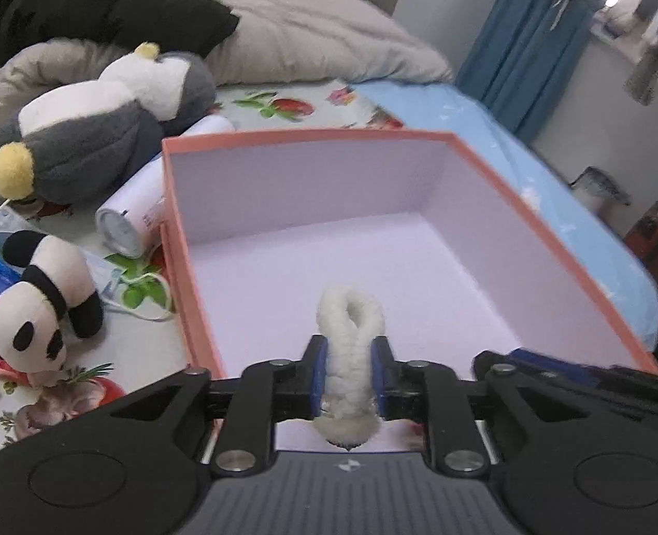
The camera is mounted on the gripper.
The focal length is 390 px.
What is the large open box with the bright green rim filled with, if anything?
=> The rim is salmon pink, not green
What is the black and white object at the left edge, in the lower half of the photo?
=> It is a panda plush toy.
If I'm looking through this camera, how far away is the panda plush at (36,314) (millimeters)? Leave out the unit.
=> 188
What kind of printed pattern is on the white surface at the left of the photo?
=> Fruits or vegetables with green leaves
Estimate the camera's range to point (92,254). Report lengths in millimeters. Leave out the unit.
=> 315
distance camera the grey penguin plush at (94,137)
Report lengths in millimeters. Leave out the unit.
=> 286
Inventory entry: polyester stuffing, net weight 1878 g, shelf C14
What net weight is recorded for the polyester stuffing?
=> 1878 g
